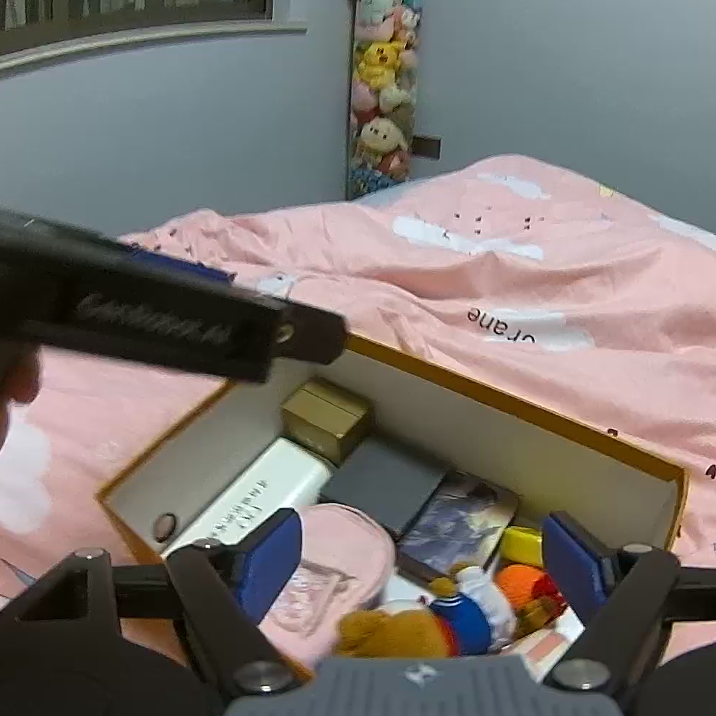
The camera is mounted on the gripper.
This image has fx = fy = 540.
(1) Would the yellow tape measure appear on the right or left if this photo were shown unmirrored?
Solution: right
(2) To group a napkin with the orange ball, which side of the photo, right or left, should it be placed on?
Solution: right
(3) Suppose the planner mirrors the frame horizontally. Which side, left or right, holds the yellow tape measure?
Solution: left
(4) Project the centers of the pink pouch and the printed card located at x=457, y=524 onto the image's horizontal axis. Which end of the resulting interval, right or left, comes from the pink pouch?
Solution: left
